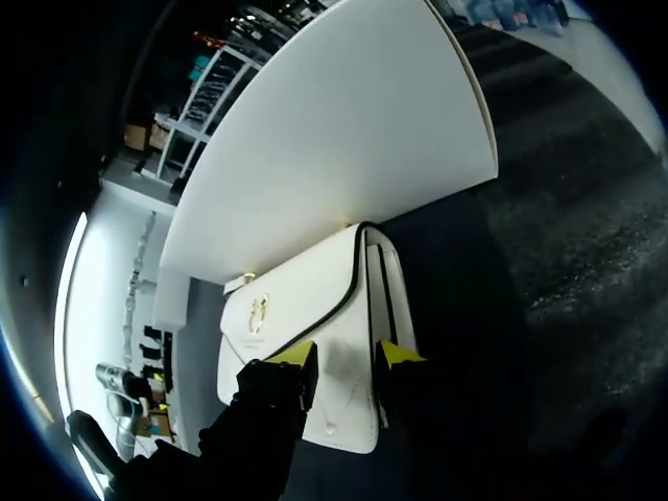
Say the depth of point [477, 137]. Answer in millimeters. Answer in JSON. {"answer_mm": 96}
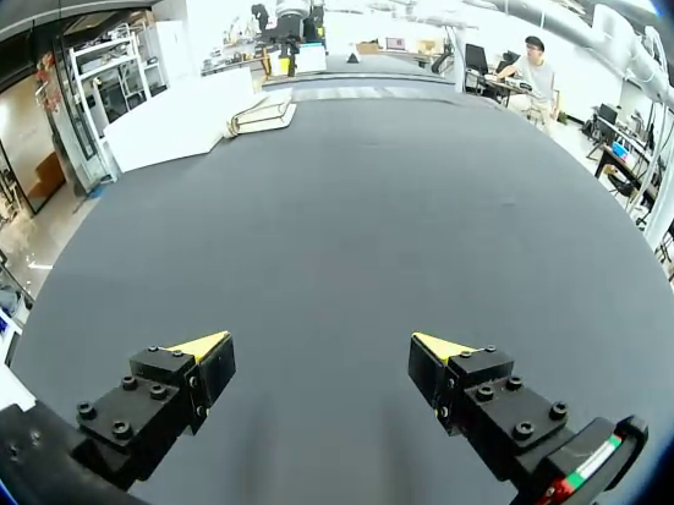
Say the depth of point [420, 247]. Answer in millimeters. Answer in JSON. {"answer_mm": 286}
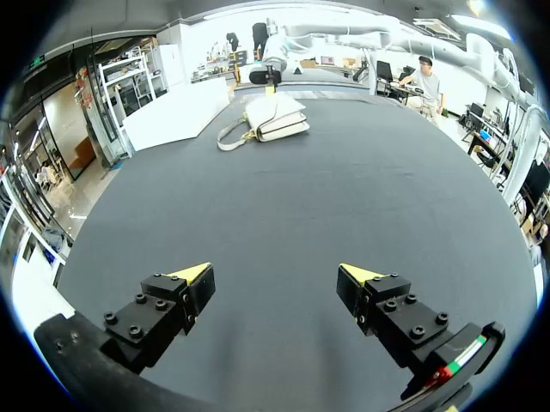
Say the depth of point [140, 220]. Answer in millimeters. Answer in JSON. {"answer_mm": 291}
